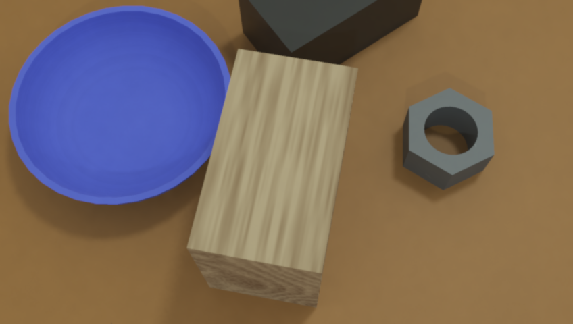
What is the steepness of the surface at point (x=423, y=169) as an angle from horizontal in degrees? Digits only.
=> 90
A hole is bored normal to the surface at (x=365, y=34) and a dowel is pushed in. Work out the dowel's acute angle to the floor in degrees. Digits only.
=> 0
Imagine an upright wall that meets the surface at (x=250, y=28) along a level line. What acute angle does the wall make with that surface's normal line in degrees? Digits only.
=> 90
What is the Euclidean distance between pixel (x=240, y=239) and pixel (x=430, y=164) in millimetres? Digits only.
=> 107
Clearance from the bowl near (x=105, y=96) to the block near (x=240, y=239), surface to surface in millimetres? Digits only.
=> 5
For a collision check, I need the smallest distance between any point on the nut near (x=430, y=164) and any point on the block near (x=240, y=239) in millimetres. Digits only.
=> 28
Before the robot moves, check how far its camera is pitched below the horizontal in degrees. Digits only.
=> 68
